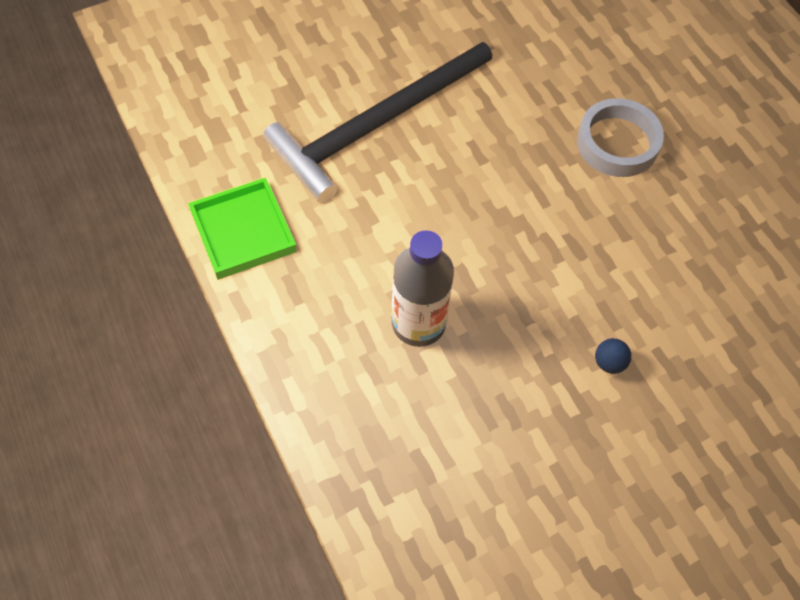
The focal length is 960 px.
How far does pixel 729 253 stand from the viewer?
1.070 metres

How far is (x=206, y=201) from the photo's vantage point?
1.066 metres

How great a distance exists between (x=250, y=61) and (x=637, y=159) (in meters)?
0.483

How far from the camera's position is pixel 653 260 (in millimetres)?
1063

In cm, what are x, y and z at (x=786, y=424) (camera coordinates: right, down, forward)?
(39.5, 12.7, 97.7)

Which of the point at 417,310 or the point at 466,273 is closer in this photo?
the point at 417,310

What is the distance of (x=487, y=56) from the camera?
3.836ft

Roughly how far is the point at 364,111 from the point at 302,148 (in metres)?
0.089

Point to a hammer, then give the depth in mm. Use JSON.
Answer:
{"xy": [365, 122], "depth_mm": 1112}

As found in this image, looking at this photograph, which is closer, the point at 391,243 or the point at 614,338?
the point at 614,338

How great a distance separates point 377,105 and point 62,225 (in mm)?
1259

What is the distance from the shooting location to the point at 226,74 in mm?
1170

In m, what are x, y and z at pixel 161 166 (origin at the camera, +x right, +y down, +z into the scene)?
(-0.275, -0.154, 1.105)

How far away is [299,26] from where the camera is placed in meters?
1.209

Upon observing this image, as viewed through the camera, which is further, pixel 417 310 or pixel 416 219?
pixel 416 219

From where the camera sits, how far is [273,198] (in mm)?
1068

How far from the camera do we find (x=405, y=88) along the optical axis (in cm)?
113.7

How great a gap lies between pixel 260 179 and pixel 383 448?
0.341 meters
